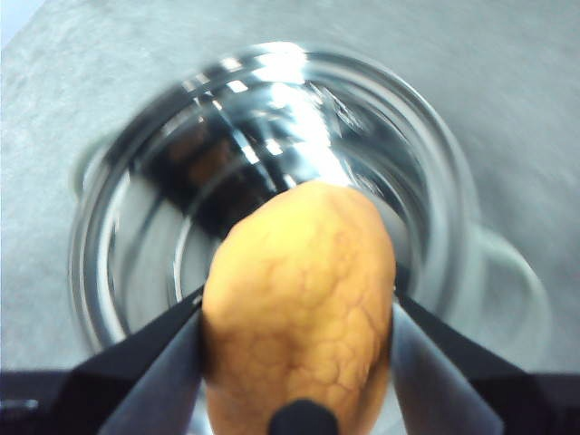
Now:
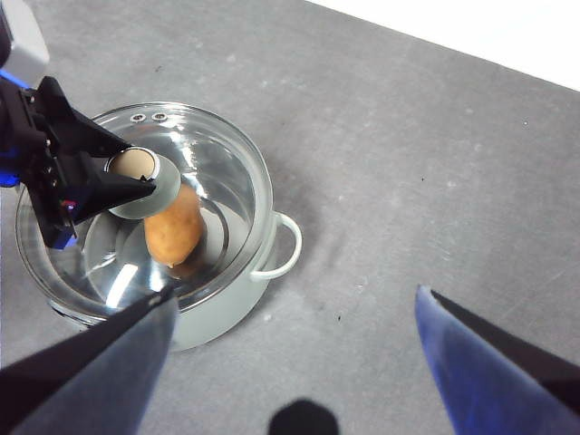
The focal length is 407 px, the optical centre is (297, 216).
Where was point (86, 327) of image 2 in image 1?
hidden
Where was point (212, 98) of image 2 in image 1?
[343, 26]
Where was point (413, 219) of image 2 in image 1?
out of view
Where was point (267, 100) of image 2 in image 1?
[427, 18]
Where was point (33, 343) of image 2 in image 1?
hidden
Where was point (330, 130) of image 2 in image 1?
[537, 57]
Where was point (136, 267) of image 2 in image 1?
hidden
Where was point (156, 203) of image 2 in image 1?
hidden
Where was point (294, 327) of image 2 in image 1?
hidden
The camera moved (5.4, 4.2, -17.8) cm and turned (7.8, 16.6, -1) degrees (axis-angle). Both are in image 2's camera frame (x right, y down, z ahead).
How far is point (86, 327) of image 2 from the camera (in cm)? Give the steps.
Match in image 1: hidden, so can't triangulate
Depth ≈ 37.0 cm
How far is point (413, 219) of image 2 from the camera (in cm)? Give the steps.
Match in image 1: out of view, so can't triangulate
Depth ≈ 55.3 cm
